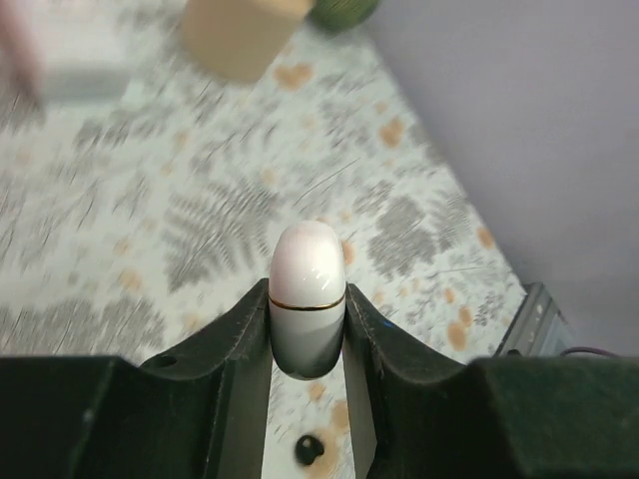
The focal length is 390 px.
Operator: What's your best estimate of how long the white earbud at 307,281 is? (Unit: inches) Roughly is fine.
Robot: Roughly 2 in
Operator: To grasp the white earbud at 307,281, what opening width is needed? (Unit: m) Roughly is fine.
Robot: Roughly 0.02 m
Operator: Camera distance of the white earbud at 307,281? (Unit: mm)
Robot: Roughly 109 mm
